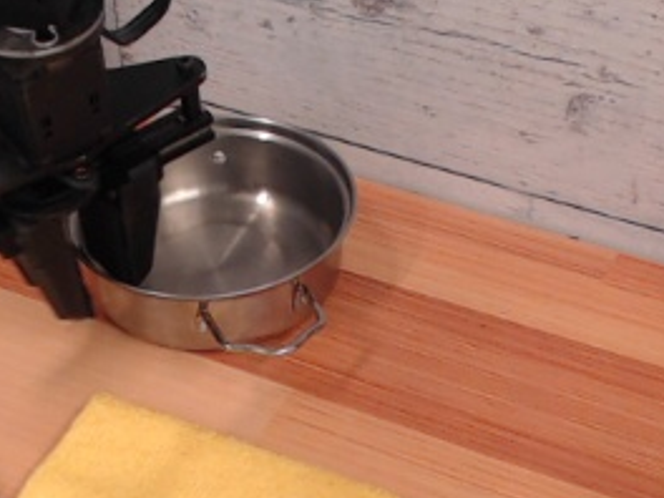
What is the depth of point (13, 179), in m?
0.448
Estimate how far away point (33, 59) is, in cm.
41.3
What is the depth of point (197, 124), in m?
0.490
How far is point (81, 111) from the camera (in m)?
0.445
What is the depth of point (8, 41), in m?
0.416
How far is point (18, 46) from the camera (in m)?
0.414
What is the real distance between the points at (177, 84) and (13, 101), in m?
0.058
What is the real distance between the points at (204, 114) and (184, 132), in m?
0.009
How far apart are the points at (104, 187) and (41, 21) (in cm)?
7.7
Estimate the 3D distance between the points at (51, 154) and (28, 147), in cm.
0.7
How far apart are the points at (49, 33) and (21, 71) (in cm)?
1.4
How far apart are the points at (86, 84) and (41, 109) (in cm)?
1.5
